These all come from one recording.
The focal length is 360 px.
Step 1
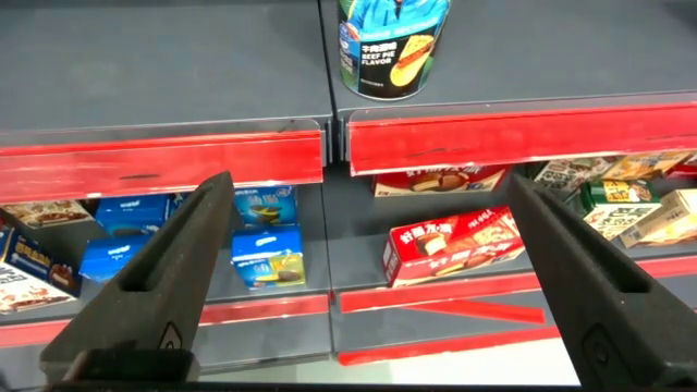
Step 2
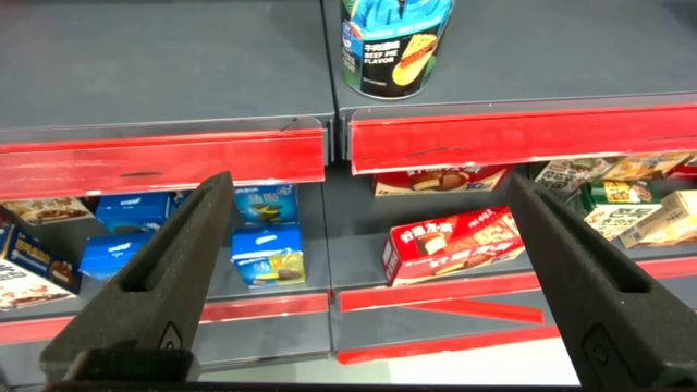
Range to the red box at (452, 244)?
Maybe 52.4 centimeters.
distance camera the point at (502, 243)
Roughly 54.0 centimeters.
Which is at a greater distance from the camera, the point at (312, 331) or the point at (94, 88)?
The point at (312, 331) lies farther out.
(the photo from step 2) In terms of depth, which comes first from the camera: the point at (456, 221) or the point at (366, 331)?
I'd say the point at (456, 221).
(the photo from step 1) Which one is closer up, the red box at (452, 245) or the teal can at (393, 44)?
The teal can is closer.
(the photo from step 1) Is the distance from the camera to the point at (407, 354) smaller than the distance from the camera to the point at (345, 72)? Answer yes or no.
No
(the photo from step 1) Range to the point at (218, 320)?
59.4 centimeters, roughly.
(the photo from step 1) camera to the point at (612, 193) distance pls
Somewhere near 53.0 centimeters.
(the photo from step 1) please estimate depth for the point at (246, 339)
Close to 92.2 centimeters.
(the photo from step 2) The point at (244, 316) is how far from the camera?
Looks like 59.5 centimeters.
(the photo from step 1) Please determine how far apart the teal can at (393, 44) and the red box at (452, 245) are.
Somewhere around 37.4 centimeters.
